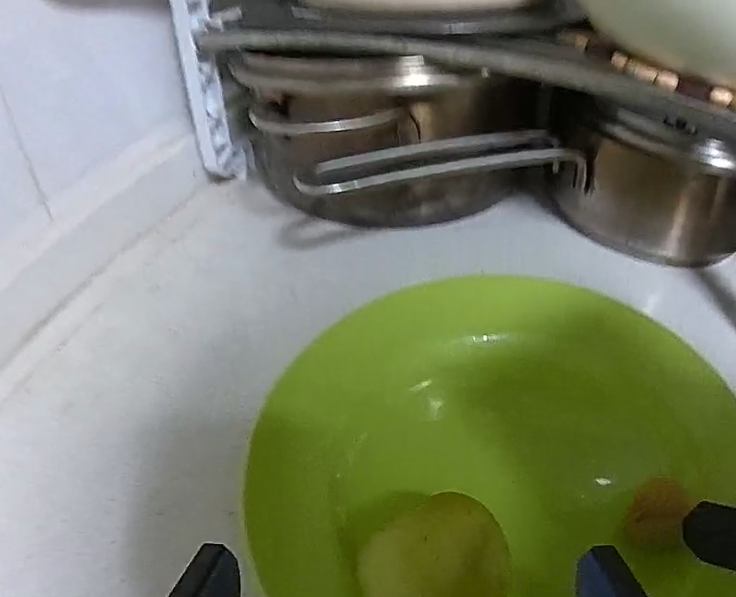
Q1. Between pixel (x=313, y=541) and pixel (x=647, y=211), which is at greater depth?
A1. Pixel (x=647, y=211), by depth.

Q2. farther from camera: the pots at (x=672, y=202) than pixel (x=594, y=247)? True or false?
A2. False.

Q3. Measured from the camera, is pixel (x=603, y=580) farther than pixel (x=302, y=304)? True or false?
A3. False.

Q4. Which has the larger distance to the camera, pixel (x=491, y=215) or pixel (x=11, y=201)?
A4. The more distant is pixel (x=491, y=215).

